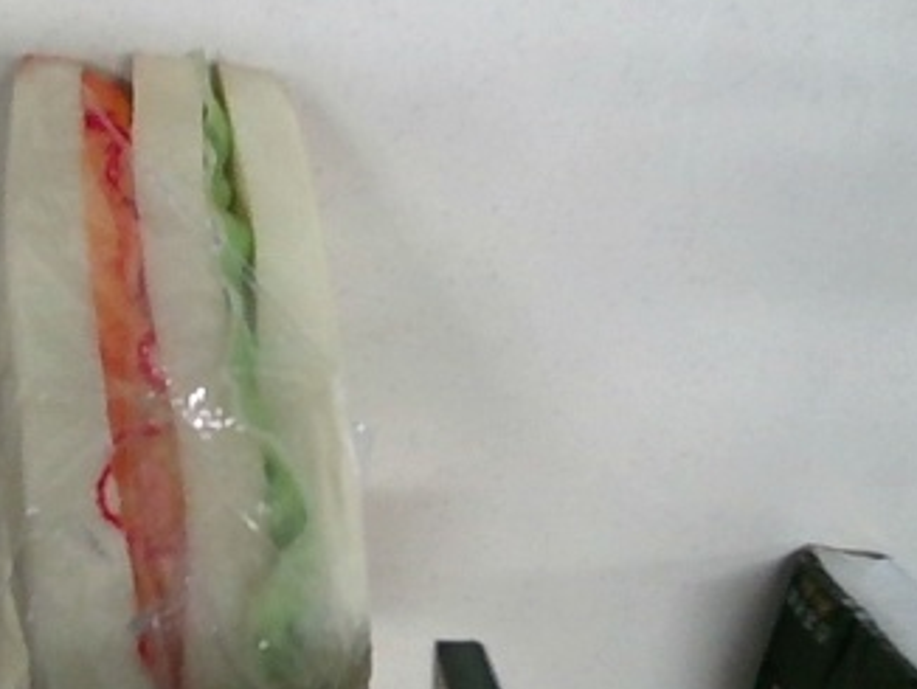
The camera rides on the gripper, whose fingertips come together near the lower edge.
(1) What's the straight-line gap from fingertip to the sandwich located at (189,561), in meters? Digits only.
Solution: 0.031
